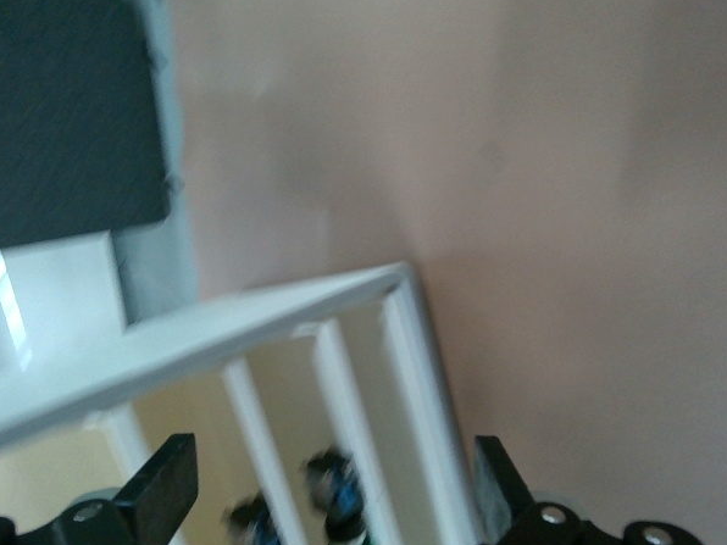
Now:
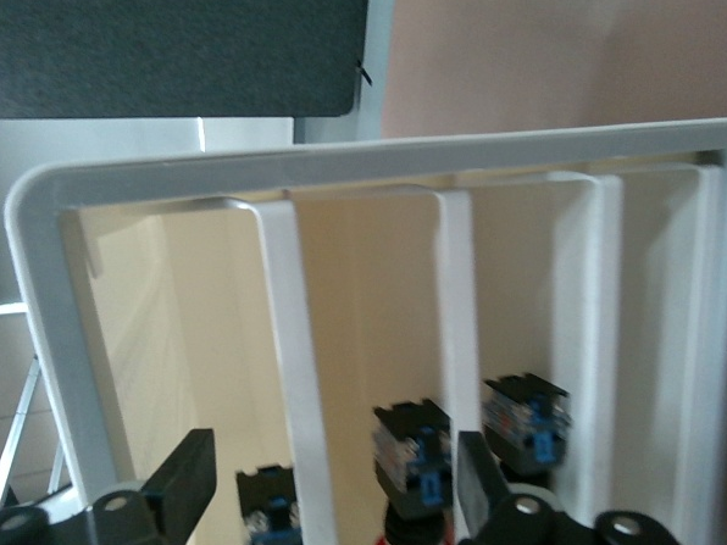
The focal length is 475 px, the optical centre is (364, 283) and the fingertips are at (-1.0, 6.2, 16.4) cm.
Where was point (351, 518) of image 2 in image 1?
out of view
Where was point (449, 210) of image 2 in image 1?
[232, 375]
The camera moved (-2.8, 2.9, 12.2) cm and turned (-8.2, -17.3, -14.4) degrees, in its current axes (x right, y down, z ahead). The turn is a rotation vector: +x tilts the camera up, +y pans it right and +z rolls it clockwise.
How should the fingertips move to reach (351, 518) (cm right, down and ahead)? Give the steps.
In image 1: out of view, so can't triangulate
Estimated depth ≈ 23.7 cm
Right of the camera ≈ -0.7 cm
Down from the camera ≈ 11.9 cm
From the fingertips = (right, down, depth) - fingertips = (-0.7, 11.9, 23.7) - (-1.0, 6.2, 16.4) = (0.3, 5.7, 7.3) cm
Between the fingers? no
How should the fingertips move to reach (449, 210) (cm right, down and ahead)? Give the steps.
In image 1: (232, 375)
Lens distortion: small
Without the rotation = (232, 375) rotated by (8.2, 17.3, 14.4) degrees = (369, 288)
Parallax in x = 369 - 449 = -80 px
Pixels from centre = 369 - 364 = 5 px
Depth = (focal length * move right - pixels from centre * move ahead) / parallax = (475 * (-2.8) - 5 * 12.2) / (-80) = (-1330 - 61) / (-80) = -1391 / (-80) = 17.4 cm
Right of the camera = (x - centre x) * depth / focal length = (449 - 364) * 17.4 / 475 = 3.1 cm
Down from the camera = (y - centre y) * depth / focal length = (210 - 283) * 17.4 / 475 = -2.7 cm
From the fingertips = (right, down, depth) - fingertips = (3.1, -2.7, 17.4) - (-1.0, 6.2, 16.4) = (4.1, -8.9, 1.0) cm
Between the fingers? no
